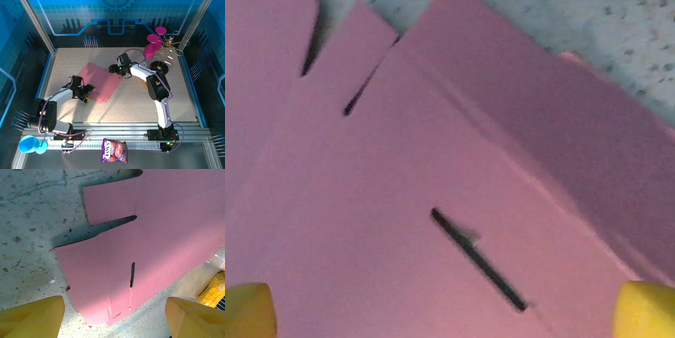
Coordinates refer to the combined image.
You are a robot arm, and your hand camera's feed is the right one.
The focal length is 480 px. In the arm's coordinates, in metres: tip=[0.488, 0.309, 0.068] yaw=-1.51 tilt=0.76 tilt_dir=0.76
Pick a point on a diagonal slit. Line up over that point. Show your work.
Diagonal slit: pixel (477, 259)
Spot straight below the gripper: (538, 263)
Gap right in the picture ≈ -0.020 m
Gap up in the picture ≈ -0.001 m
Picture right, in the arm's axes = (cos(yaw), sin(yaw)) = (cos(-1.51), sin(-1.51)) = (0.061, -0.998)
Picture up, in the arm's axes = (-sin(yaw), cos(yaw)) = (0.998, 0.061)
Move = gap right * picture right + gap up * picture up = -0.020 * (0.061, -0.998) + (-0.001) * (0.998, 0.061) = (-0.002, 0.020) m
Goal = tip + move = (0.488, 0.309) + (-0.002, 0.020) = (0.486, 0.329) m
Distance to move = sqrt((-0.002)^2 + 0.020^2) = 0.02010 m
Lined up already (within 0.02 m)? 0.02010 >= 0.02, so no
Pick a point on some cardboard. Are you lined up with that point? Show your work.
Cardboard: pixel (410, 234)
Spot straight below the gripper: (538, 263)
Gap right in the picture ≈ -0.046 m
Gap up in the picture ≈ 0.005 m
Picture right, in the arm's axes = (cos(yaw), sin(yaw)) = (cos(-1.51), sin(-1.51)) = (0.061, -0.998)
Picture up, in the arm's axes = (-sin(yaw), cos(yaw)) = (0.998, 0.061)
Move = gap right * picture right + gap up * picture up = -0.046 * (0.061, -0.998) + 0.005 * (0.998, 0.061) = (0.002, 0.046) m
Goal = tip + move = (0.488, 0.309) + (0.002, 0.046) = (0.490, 0.355) m
Distance to move = sqrt(0.002^2 + 0.046^2) = 0.046 m
Lined up (within 0.02 m)? 0.046 >= 0.02, so no
